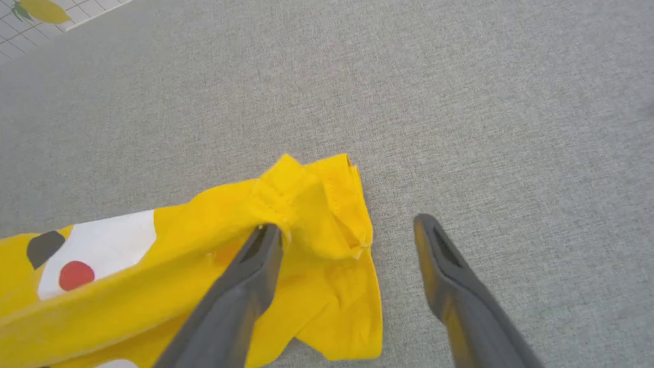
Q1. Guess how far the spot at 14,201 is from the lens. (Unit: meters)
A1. 0.256 m

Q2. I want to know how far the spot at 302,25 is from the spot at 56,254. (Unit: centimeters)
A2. 24.1 cm

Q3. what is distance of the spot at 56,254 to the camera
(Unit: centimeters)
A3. 22.2 cm

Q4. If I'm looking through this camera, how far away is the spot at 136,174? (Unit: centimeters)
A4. 23.0 cm

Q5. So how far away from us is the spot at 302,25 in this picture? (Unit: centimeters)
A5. 25.0 cm

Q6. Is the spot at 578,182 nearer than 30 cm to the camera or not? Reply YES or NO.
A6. YES

